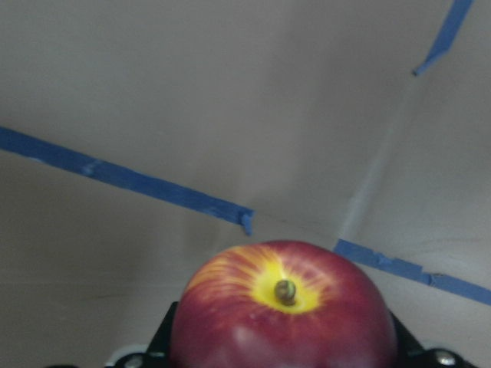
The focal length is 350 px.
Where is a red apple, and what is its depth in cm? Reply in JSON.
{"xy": [281, 303], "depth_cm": 12.3}
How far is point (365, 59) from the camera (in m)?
0.156
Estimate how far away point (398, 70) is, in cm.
16.0
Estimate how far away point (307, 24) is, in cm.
14.7
